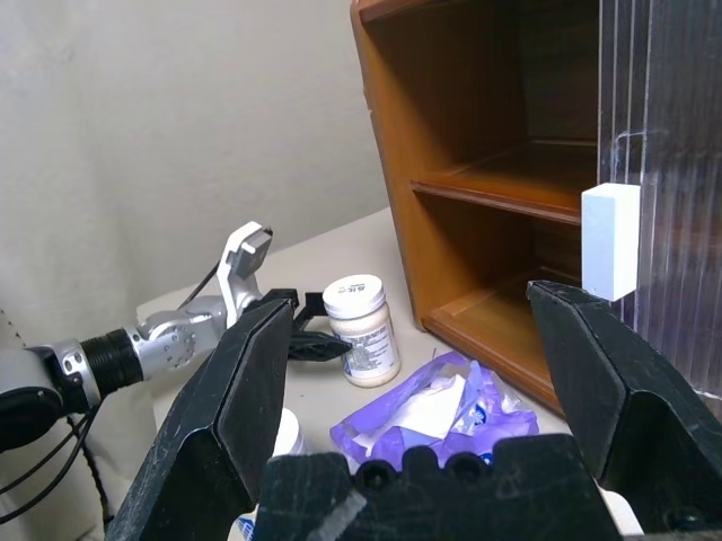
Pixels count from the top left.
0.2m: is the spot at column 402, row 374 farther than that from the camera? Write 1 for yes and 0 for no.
1
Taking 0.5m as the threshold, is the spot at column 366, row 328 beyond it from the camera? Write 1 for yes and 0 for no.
0
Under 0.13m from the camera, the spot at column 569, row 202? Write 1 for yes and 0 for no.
0
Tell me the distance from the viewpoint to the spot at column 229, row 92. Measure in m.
0.747m
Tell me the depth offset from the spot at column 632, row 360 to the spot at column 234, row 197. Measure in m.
0.734m
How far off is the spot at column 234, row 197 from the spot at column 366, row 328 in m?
0.524m
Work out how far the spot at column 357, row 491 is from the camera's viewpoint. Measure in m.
0.061m
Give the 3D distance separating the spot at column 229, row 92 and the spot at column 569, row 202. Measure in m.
0.644m
